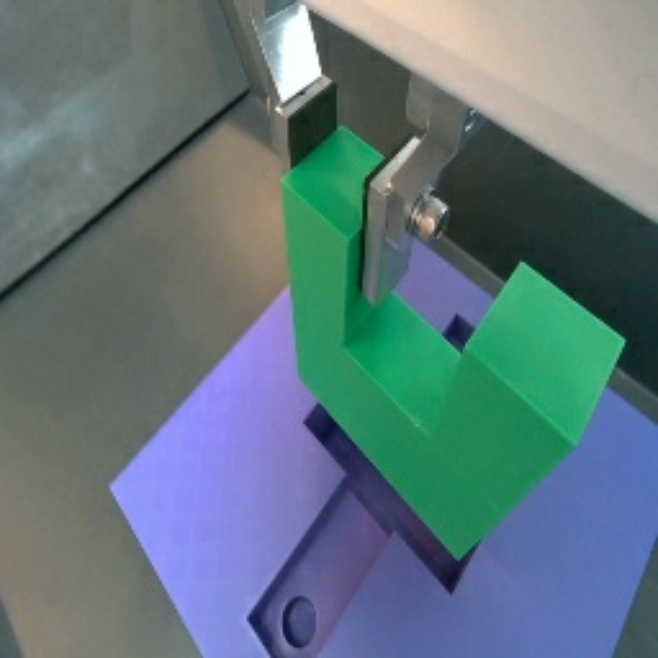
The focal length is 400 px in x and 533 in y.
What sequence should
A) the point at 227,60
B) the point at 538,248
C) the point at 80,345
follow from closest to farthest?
1. the point at 538,248
2. the point at 80,345
3. the point at 227,60

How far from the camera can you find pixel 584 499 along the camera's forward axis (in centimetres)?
20.7

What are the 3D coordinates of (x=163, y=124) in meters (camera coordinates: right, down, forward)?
(-0.169, -0.164, 0.425)

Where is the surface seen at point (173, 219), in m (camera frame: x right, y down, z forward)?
(-0.146, -0.080, 0.393)

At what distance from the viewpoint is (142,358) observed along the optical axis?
0.328 m

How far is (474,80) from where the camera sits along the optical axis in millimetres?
71

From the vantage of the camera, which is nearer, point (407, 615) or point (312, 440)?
point (407, 615)

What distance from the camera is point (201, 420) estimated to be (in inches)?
9.55

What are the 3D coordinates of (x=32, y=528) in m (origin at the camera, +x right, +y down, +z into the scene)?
(-0.201, 0.104, 0.276)

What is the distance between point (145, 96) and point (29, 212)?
0.141 meters

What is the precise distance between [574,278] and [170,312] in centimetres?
31.9

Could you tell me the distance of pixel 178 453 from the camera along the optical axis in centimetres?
23.5

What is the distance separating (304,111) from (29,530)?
293mm

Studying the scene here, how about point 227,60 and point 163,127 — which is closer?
point 163,127

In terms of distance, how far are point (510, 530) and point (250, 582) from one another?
0.134 meters

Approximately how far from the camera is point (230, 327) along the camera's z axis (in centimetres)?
33.5

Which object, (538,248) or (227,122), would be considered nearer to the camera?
(538,248)

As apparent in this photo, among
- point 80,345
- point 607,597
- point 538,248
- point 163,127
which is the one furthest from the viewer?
point 163,127

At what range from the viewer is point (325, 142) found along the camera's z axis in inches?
5.47

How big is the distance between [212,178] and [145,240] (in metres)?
0.083

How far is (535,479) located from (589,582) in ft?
0.408

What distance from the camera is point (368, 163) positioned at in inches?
5.28

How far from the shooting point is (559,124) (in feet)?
0.213
